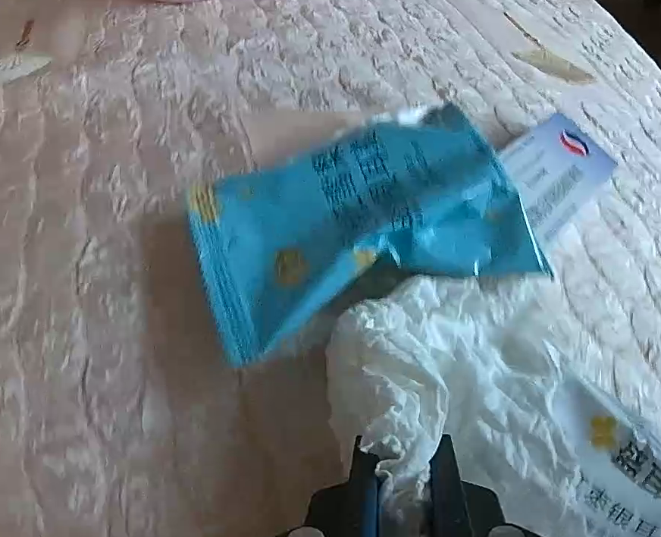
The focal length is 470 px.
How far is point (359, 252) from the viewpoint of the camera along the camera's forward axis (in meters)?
0.139

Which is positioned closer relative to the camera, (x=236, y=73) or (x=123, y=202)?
(x=123, y=202)

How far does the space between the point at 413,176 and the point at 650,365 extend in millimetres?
132

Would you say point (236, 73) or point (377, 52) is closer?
point (236, 73)

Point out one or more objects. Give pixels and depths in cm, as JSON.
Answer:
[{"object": "white pouch", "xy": [631, 462], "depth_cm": 11.7}, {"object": "crumpled white tissue", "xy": [442, 356], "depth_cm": 12.7}, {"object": "blue snack wrapper", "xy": [350, 219], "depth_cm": 15.2}]

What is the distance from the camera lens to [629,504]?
10.8 centimetres

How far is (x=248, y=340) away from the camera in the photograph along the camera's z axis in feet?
0.430

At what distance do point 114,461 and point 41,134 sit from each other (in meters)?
0.171

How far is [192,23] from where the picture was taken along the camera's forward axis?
0.879ft

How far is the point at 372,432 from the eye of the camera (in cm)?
10.1

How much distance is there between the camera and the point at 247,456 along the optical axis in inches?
5.20

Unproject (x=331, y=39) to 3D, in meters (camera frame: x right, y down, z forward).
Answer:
(-0.003, -0.145, 0.268)

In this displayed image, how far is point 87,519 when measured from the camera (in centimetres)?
11.5

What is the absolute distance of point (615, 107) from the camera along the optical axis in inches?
11.20

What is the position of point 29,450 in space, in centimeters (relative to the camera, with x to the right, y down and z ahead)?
(-10.3, 5.5, 12.3)

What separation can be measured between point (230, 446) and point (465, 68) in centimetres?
25.4

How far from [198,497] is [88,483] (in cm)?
3.8

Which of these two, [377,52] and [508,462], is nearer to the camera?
[508,462]
